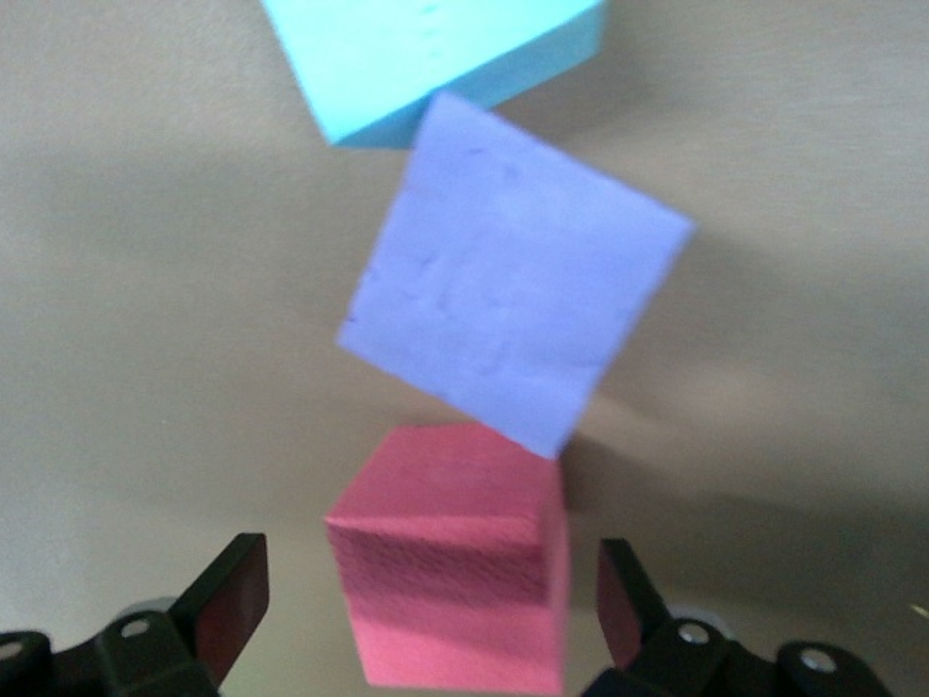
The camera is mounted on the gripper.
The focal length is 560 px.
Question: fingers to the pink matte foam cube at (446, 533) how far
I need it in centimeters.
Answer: 2.4 cm

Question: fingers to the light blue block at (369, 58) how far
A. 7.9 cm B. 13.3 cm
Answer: B. 13.3 cm

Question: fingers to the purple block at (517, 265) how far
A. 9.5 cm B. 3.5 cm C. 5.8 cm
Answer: A. 9.5 cm

